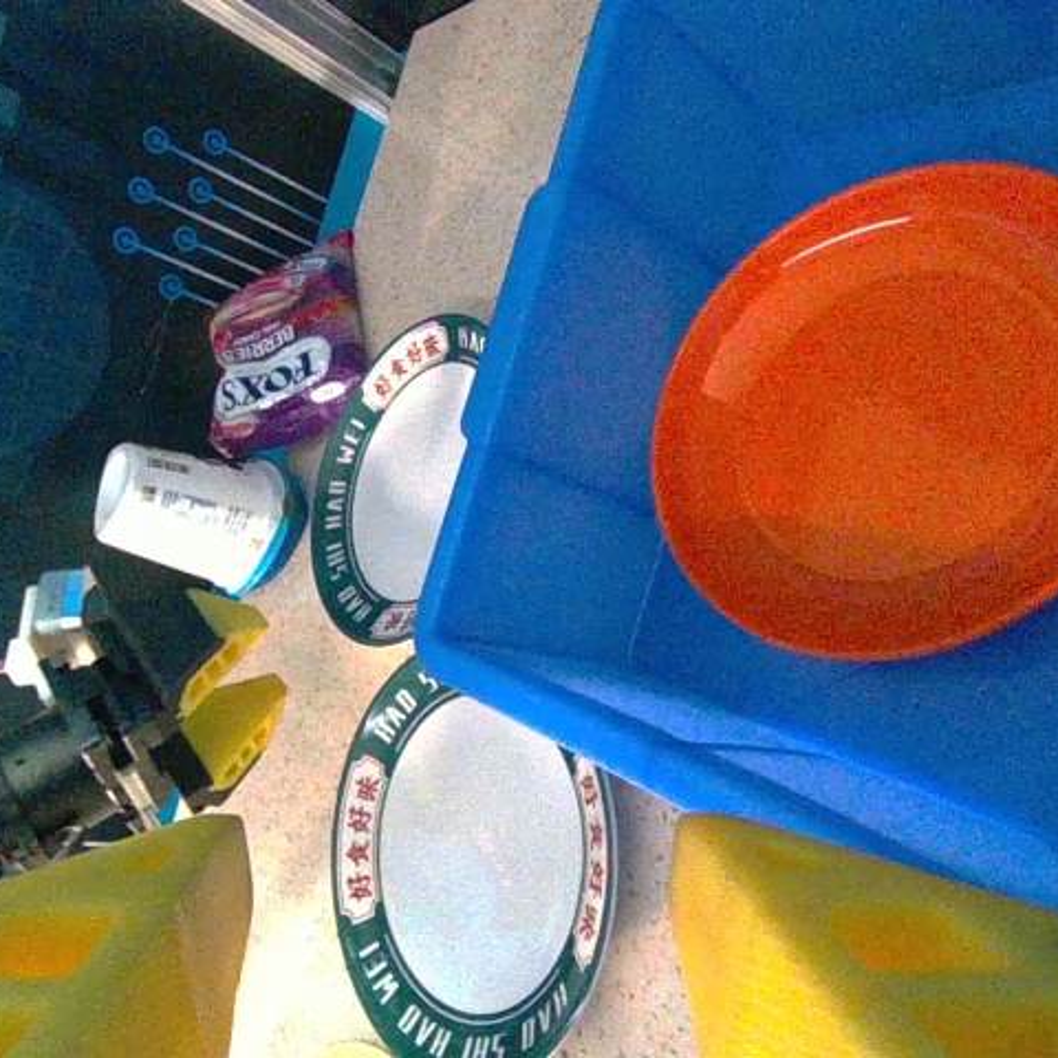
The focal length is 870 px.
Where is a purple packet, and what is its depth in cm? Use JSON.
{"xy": [285, 364], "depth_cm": 55.4}
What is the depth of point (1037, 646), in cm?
22.5
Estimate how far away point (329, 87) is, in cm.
65.9
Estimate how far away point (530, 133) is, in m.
0.473
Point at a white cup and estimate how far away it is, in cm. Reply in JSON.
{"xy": [190, 519], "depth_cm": 52.7}
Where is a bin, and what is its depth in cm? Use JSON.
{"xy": [620, 510], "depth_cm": 31.4}
